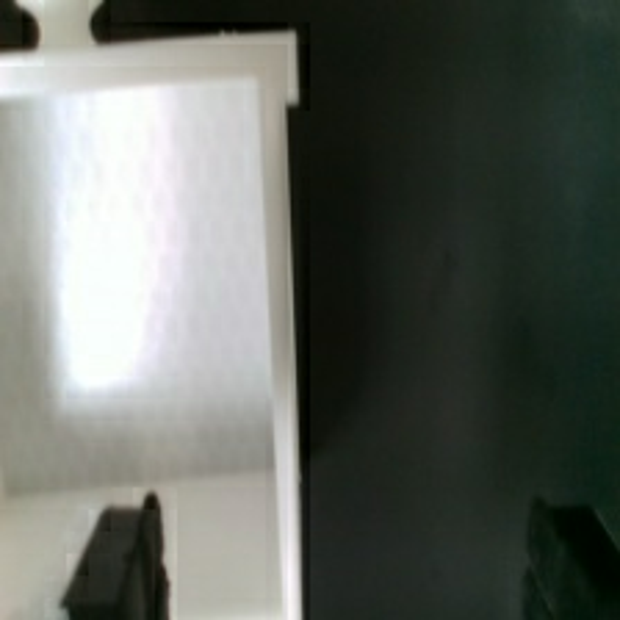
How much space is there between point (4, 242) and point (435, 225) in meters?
0.135

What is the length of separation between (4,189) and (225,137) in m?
0.068

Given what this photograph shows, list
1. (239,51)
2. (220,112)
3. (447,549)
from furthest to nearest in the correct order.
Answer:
(447,549) → (220,112) → (239,51)

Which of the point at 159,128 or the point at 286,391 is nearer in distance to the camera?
the point at 286,391

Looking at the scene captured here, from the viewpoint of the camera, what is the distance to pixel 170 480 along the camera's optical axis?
0.498 feet

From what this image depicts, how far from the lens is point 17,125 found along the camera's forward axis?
129 millimetres

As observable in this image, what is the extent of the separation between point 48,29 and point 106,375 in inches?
2.40

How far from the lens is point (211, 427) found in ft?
0.487

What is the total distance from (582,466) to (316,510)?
9.6 centimetres

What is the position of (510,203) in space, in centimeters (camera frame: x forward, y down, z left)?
(14.0, -1.8, -6.2)

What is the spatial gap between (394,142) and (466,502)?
0.257 feet

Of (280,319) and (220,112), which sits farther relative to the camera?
(220,112)

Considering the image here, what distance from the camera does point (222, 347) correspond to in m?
0.144

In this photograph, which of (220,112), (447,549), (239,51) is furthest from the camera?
(447,549)

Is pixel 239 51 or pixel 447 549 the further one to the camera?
pixel 447 549

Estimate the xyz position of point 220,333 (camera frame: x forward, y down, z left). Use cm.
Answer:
(14.3, 0.5, 3.1)

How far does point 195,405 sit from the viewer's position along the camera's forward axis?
14.7 cm

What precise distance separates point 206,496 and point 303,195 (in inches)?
2.58

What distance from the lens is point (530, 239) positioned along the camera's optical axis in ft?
0.466

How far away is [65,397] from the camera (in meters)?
0.145

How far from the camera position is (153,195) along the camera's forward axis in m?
0.134

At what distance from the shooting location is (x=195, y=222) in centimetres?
13.6

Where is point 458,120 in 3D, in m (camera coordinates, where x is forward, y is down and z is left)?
(0.135, -0.032, -0.044)
